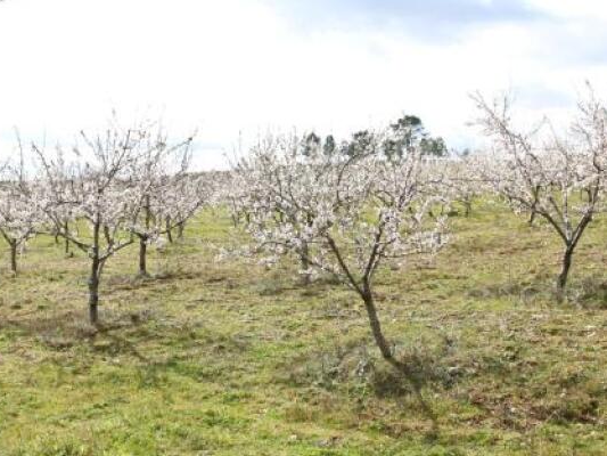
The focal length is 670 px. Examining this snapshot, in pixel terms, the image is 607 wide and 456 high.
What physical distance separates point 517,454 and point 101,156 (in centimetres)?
1478

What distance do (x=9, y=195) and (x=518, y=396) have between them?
2467 cm

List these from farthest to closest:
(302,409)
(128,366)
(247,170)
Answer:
(247,170)
(128,366)
(302,409)

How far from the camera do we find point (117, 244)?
65.0 ft

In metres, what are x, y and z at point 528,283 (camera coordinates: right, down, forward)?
(6.65, 1.63, 19.57)

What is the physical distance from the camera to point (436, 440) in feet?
33.9

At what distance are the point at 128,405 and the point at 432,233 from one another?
7.00 m

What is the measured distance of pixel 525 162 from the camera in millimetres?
20321

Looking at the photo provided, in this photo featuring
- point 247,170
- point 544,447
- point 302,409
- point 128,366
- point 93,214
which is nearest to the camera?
point 544,447

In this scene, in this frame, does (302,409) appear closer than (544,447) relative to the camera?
No

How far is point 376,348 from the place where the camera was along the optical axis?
1426 centimetres

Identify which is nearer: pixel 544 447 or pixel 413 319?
pixel 544 447

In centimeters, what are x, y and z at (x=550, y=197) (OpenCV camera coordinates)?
(721, -88, 1935)

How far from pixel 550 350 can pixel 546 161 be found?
1319 cm

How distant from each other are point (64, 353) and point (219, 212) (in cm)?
4692

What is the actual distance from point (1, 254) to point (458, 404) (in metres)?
34.6

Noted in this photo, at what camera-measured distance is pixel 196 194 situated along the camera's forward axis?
118 feet

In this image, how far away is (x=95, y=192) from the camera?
62.6ft

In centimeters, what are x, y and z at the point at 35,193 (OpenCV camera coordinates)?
(-1028, -133, 2573)

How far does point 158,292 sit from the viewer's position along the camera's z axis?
22925mm

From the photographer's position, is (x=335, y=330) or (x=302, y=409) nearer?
(x=302, y=409)

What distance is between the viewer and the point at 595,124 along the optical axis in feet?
67.5

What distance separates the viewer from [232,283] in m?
23.6
